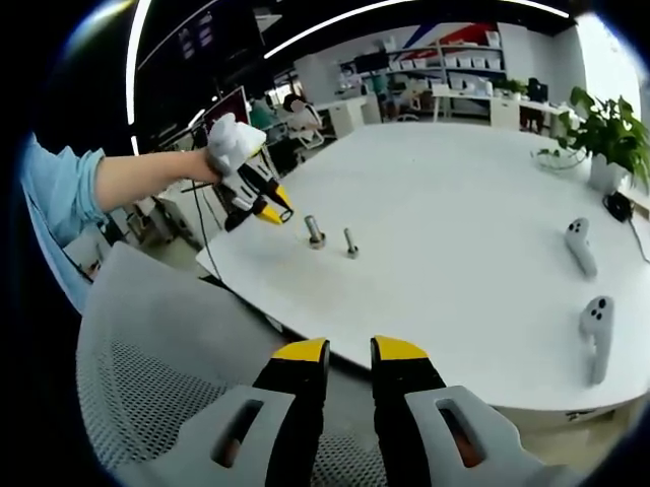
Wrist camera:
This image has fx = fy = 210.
Operator: how much further is the point at x=380, y=96 than the point at x=248, y=152 from the cam
Use millimetres. Format: JSON
Robot: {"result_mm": 3168}
Operator: Based on this photo, what's the distance between the point at x=221, y=245 and the point at x=413, y=95 (millimetres)? Format: JSON
Robot: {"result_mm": 4826}
Operator: Can you tell how far the point at x=482, y=223 is from the camera (millimetres)? Format: JSON
Robot: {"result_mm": 353}
Operator: how far the point at x=482, y=223 from the point at x=248, y=152
Use millimetres. Format: JSON
Robot: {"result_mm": 424}
Operator: Is the point at x=491, y=330 nearer the camera than the point at x=464, y=165, or is it the reverse? Format: JSON
Robot: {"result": "point at x=491, y=330"}
Operator: between the point at x=413, y=95 and the point at x=221, y=245 which is further from camera
Format: JSON
Robot: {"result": "point at x=413, y=95"}
